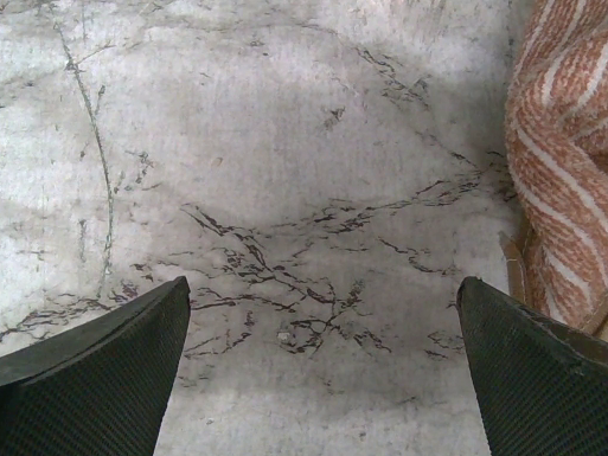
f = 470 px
**Looking at this photo, what's the depth of pixel [334, 310]?**
Maybe 18.1 cm.

**Pixel [446, 104] is how far from the camera?**
Around 20.5 cm.

**Could you work out the distance between pixel [184, 455] and pixel [446, 104]?**
Straight line: 17.8 cm.

**Of pixel [184, 455] and pixel [500, 437], which sits deeper in the scene?**
Farther: pixel [184, 455]

**Give me the depth of pixel [187, 122].**
The camera is 20.5 cm from pixel [187, 122].

**Based on this photo, what's the distance between pixel [27, 4] and pixel [68, 146]?**
Roughly 7.7 cm.

**Pixel [68, 146] — depth?**
20.3 cm, roughly.

**i need the depth for pixel [27, 4]**
22.3 cm, roughly.

